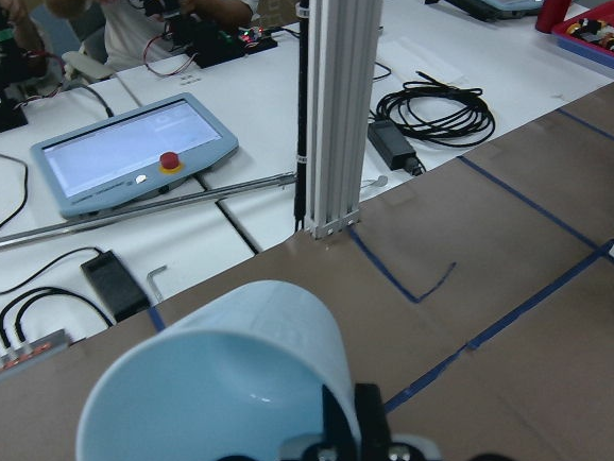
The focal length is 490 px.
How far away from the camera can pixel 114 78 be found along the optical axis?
116.2 centimetres

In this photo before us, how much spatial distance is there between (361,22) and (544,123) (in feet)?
1.833

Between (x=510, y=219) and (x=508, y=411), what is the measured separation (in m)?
0.290

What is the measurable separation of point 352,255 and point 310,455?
0.505 meters

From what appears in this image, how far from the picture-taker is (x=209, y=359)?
19.4 cm

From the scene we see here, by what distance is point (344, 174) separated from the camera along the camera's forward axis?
1.819 feet

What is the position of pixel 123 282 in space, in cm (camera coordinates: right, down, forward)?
(-24.3, 6.8, 65.9)

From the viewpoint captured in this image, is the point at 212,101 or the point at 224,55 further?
the point at 224,55

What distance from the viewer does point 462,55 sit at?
1.232m

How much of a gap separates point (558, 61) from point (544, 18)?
14.2 cm

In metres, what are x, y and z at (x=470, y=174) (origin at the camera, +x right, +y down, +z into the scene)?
(0.246, -0.084, 0.739)

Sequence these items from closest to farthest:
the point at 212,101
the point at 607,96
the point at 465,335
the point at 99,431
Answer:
1. the point at 99,431
2. the point at 465,335
3. the point at 607,96
4. the point at 212,101

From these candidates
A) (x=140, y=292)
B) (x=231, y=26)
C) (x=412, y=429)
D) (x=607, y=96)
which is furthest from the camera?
(x=231, y=26)

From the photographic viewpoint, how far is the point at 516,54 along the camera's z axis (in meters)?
1.234

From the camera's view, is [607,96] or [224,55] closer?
[607,96]

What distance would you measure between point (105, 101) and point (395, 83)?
0.641 meters

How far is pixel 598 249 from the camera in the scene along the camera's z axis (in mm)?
617

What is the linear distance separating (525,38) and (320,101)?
3.545 feet

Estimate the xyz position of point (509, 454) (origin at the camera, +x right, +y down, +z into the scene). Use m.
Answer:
(0.178, 0.197, 0.427)

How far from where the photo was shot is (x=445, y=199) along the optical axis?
2.284 feet

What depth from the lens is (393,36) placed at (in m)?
1.328

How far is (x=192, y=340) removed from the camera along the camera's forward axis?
0.617 ft

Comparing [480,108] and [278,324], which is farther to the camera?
[480,108]
